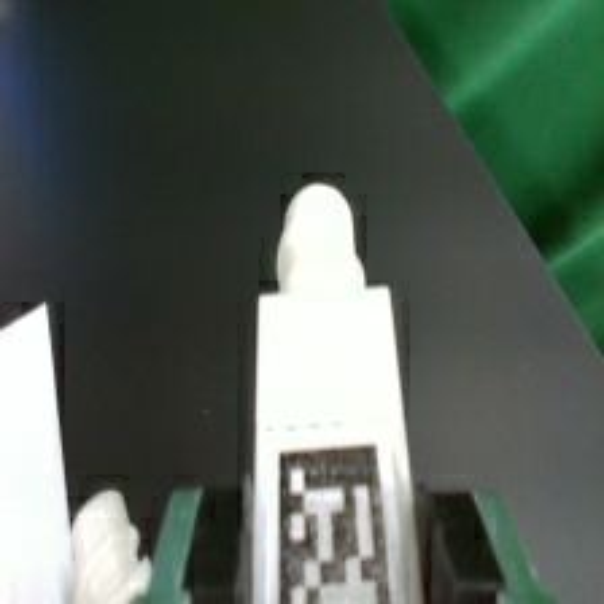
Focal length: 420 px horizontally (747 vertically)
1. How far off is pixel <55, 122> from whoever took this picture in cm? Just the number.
27.2
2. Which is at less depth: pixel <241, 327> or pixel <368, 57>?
pixel <241, 327>
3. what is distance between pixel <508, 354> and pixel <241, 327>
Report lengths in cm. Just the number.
13.4
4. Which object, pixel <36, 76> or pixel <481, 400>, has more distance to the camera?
pixel <36, 76>
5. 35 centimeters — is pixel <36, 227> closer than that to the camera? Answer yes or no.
yes
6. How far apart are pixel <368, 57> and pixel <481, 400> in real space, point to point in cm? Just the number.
16.2
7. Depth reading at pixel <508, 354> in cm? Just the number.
21.3
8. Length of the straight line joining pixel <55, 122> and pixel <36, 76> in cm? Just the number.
3.6
